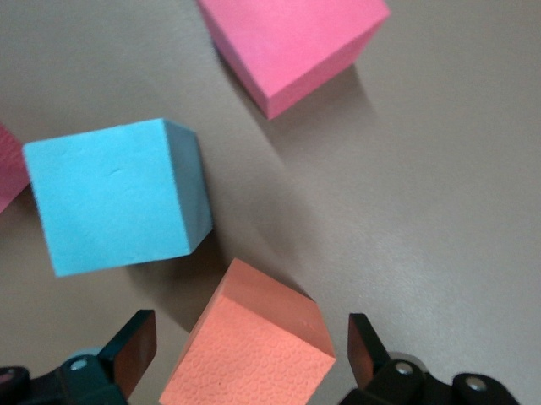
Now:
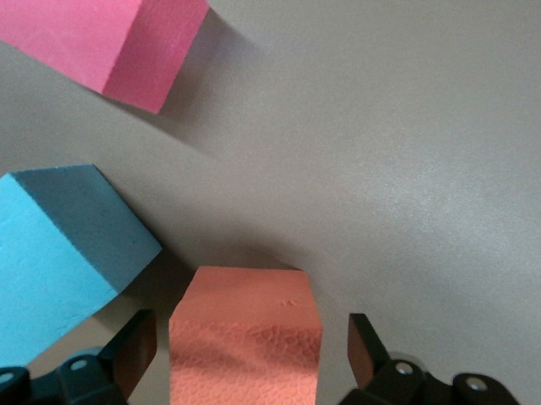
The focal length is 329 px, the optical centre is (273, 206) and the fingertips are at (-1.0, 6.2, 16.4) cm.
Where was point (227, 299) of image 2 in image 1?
[262, 299]
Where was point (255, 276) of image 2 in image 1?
[281, 289]
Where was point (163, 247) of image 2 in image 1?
[213, 228]
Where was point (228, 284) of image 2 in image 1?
[260, 285]
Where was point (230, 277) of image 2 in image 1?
[260, 279]
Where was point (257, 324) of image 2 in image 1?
[285, 331]
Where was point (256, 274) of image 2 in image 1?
[281, 288]
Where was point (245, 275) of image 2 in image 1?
[272, 284]
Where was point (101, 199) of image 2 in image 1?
[194, 166]
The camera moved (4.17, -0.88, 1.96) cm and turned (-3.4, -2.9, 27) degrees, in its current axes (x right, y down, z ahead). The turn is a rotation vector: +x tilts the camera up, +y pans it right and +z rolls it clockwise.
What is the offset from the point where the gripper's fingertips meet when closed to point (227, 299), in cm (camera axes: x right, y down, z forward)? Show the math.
Match in image 1: (262, 299)
Lens distortion: small
With the camera's turn undone = (262, 299) rotated by (3.4, 2.9, -27) degrees = (317, 270)
Shift in x = 317 - 227 = 90 px
Pixels from centre = 317 - 273 = 44 px
Depth = (focal length * move right - pixels from centre * move ahead) / shift = (329 * 4.17 - 44 * 1.96) / 90 = (1371.93 - 86.24) / 90 = 1285.69 / 90 = 14.3 cm
Right of the camera = (x - centre x) * depth / focal length = (227 - 273) * 14.3 / 329 = -2.0 cm
Down from the camera = (y - centre y) * depth / focal length = (299 - 206) * 14.3 / 329 = 4.0 cm
Offset = (right, down, depth) - fingertips = (-2.0, 4.0, 14.3) - (-1.0, 6.2, 16.4) = (-1.0, -2.2, -2.1) cm
Between the fingers? no
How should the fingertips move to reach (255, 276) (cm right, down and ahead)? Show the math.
Match in image 1: (281, 289)
Lens distortion: small
With the camera's turn undone = (281, 289) rotated by (3.4, 2.9, -27) degrees = (329, 253)
Shift in x = 329 - 255 = 74 px
Pixels from centre = 329 - 273 = 56 px
Depth = (focal length * move right - pixels from centre * move ahead) / shift = (329 * 4.17 - 56 * 1.96) / 74 = (1371.93 - 109.76) / 74 = 1262.17 / 74 = 17.1 cm
Right of the camera = (x - centre x) * depth / focal length = (255 - 273) * 17.1 / 329 = -0.9 cm
Down from the camera = (y - centre y) * depth / focal length = (276 - 206) * 17.1 / 329 = 3.6 cm
Offset = (right, down, depth) - fingertips = (-0.9, 3.6, 17.1) - (-1.0, 6.2, 16.4) = (0.1, -2.6, 0.7) cm
Between the fingers? no
